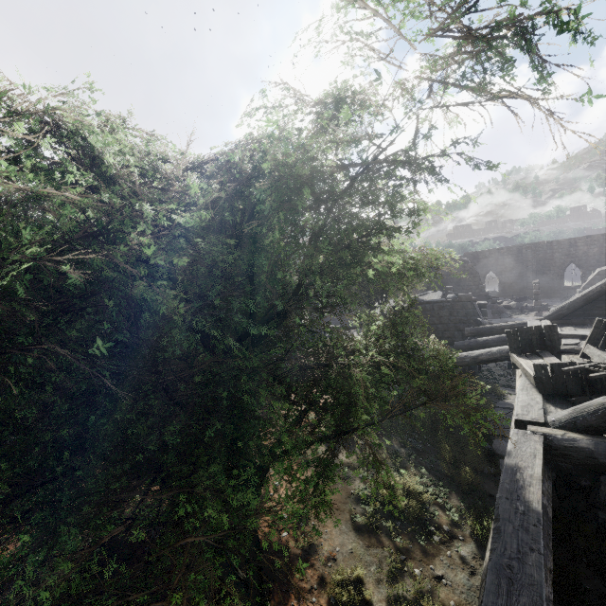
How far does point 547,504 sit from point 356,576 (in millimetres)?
3551

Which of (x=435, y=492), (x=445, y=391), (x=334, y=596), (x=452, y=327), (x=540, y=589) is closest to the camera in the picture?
(x=540, y=589)

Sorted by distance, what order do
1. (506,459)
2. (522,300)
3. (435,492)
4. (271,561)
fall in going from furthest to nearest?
1. (522,300)
2. (435,492)
3. (271,561)
4. (506,459)

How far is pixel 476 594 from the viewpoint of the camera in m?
5.33

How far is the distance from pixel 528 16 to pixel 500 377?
52.2 feet

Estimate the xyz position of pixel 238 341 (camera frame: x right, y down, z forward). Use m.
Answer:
(-0.76, 0.45, 3.55)

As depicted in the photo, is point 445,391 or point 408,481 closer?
point 445,391

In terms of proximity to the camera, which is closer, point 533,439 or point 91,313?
point 91,313

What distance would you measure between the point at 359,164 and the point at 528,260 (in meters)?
45.7

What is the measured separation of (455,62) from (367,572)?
735 centimetres

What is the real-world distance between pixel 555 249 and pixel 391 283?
4510 cm

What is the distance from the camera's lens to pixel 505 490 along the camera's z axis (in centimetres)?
341

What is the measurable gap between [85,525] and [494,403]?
12967mm

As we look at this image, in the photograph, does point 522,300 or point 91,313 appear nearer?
point 91,313

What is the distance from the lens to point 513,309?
3142 centimetres

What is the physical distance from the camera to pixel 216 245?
3072 millimetres

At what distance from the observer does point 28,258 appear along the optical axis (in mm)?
1377

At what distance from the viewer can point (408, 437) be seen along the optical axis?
30.0ft

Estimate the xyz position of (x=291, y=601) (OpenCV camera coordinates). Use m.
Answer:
(-0.20, 4.96, 5.03)

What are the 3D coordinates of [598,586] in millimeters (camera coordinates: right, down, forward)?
(5436, 5210, 5566)

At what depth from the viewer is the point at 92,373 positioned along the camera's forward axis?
4.52 feet

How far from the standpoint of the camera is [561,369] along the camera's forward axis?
5.23 metres

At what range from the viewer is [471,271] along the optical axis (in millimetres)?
33656
